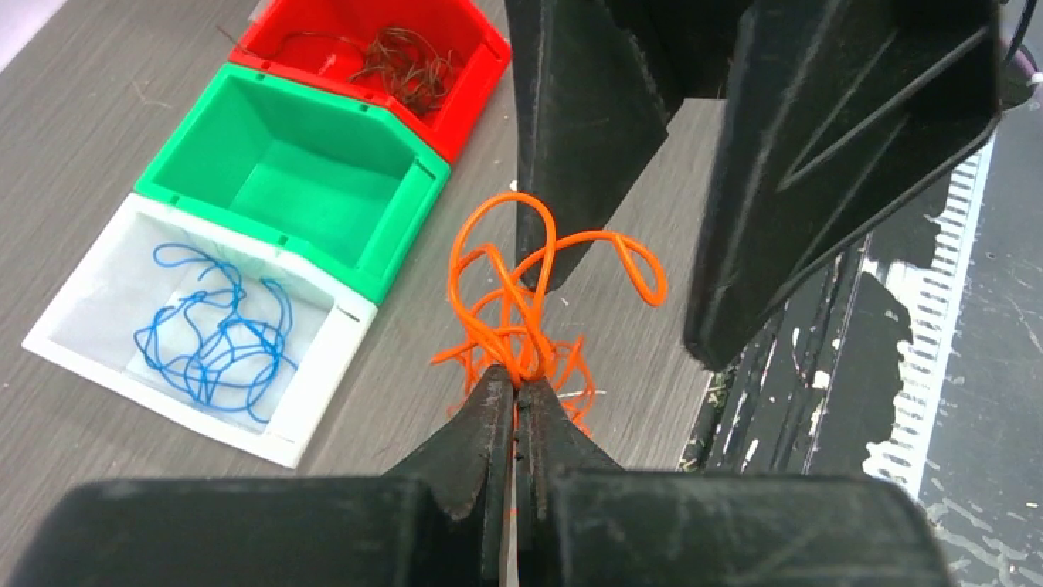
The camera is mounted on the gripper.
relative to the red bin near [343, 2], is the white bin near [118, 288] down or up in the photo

down

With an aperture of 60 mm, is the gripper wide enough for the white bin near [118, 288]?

no

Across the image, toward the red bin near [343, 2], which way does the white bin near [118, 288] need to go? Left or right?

right

